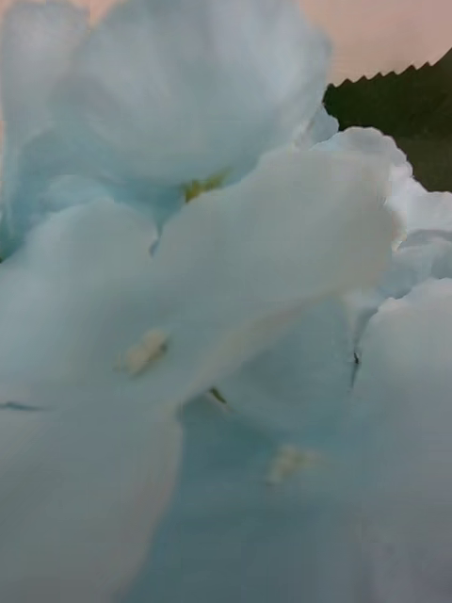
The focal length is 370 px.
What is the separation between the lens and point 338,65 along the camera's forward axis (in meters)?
0.10

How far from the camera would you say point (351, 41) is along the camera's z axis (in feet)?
0.33

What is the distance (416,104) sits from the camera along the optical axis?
105 millimetres

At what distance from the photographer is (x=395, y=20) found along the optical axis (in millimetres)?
101

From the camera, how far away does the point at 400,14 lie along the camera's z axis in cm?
10.1

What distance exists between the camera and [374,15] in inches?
3.93

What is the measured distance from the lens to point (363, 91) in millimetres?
101

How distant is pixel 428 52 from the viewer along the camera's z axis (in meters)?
0.10

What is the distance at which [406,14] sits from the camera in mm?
101
